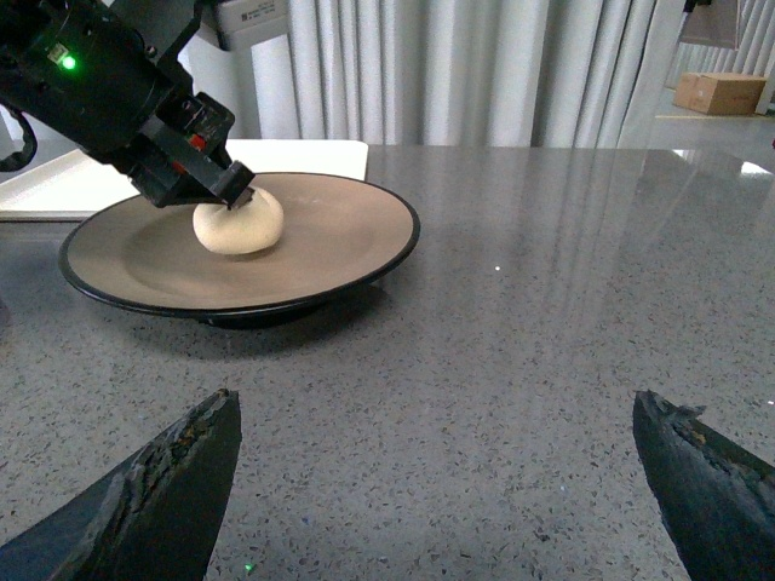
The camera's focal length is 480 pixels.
I need to center on the wide shallow taupe-brown plate seen at (136,257). Shift left or right? Answer in a sentence.
The wide shallow taupe-brown plate seen at (136,257) lies to the gripper's left.
How much more forward travel do the fingers need to be level with the wide shallow taupe-brown plate seen at (136,257)? Answer in a sentence.
The approach depth from the fingertips to the wide shallow taupe-brown plate seen at (136,257) is about 213 mm.
